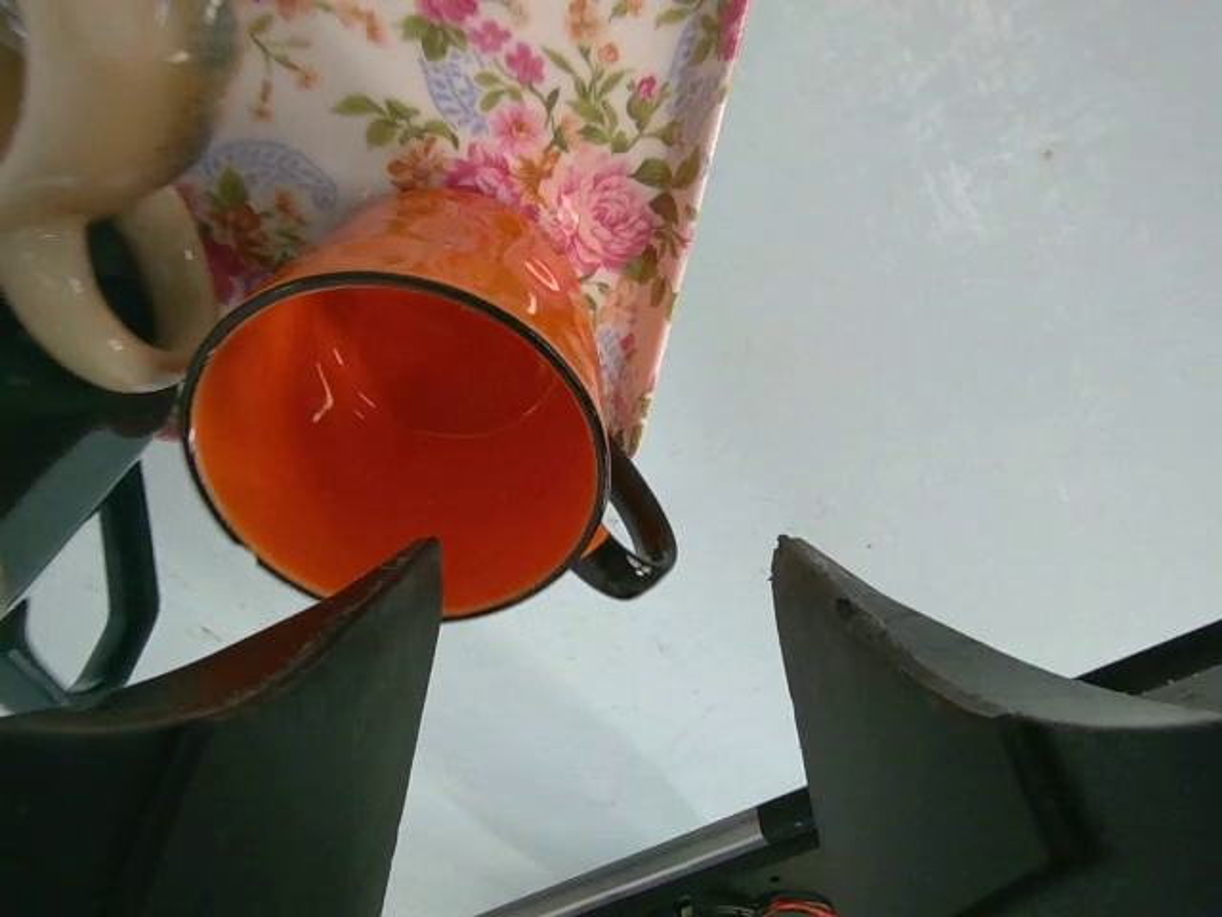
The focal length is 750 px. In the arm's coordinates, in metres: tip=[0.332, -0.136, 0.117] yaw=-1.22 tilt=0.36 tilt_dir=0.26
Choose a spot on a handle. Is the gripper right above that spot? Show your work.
Handle: pixel (617, 572)
Going straight down, the gripper lands at: (606, 501)
Error right in the image ≈ 0.003 m
Error up in the image ≈ -0.029 m
Image right, in the arm's axes = (cos(yaw), sin(yaw)) = (cos(-1.22), sin(-1.22)) = (0.344, -0.939)
Image up, in the arm's axes = (-sin(yaw), cos(yaw)) = (0.939, 0.344)
Move = error right × image right + error up × image up = 0.003 × (0.344, -0.939) + (-0.029) × (0.939, 0.344) = (-0.026, -0.013) m
Target = tip + move = (0.332, -0.136) + (-0.026, -0.013) = (0.306, -0.149) m
Distance to move = √((-0.026)² + (-0.013)²) = 0.029 m
Lined up (within 0.02 m)? 0.029 ≥ 0.02, so no
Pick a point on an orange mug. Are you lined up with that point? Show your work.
Orange mug: pixel (396, 396)
Going straight down, the gripper lands at: (606, 501)
Error right in the image ≈ -0.064 m
Error up in the image ≈ -0.009 m (measured in the arm's xy plane; from this camera angle, the point appears above the landing spot)
Image right, in the arm's axes = (cos(yaw), sin(yaw)) = (cos(-1.22), sin(-1.22)) = (0.344, -0.939)
Image up, in the arm's axes = (-sin(yaw), cos(yaw)) = (0.939, 0.344)
Move = error right × image right + error up × image up = -0.064 × (0.344, -0.939) + (-0.009) × (0.939, 0.344) = (-0.030, 0.057) m
Target = tip + move = (0.332, -0.136) + (-0.030, 0.057) = (0.302, -0.079) m
Distance to move = √((-0.030)² + 0.057²) = 0.064 m
Lined up (within 0.02 m)? 0.064 ≥ 0.02, so no
